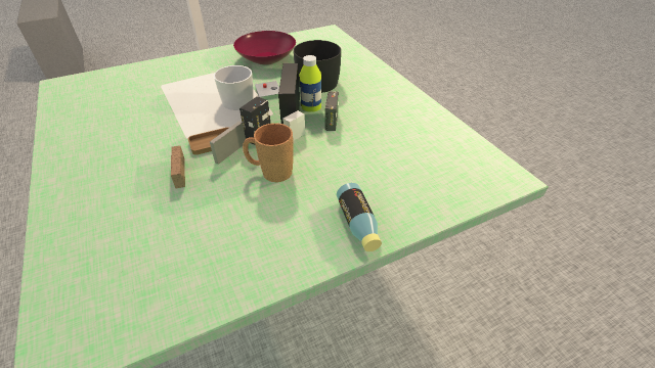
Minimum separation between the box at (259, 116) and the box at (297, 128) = 4 centimetres
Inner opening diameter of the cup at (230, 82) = 9 centimetres
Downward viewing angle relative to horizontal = 43 degrees
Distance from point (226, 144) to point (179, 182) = 12 centimetres
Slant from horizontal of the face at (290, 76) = 0 degrees
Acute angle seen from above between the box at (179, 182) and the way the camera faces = 16 degrees
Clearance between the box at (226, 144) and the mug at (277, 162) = 6 centimetres
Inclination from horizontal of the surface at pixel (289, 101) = 90 degrees
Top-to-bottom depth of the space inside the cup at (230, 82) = 7 centimetres
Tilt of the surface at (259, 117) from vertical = 0 degrees
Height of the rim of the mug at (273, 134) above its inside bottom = 9 centimetres
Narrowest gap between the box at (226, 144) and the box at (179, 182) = 6 centimetres
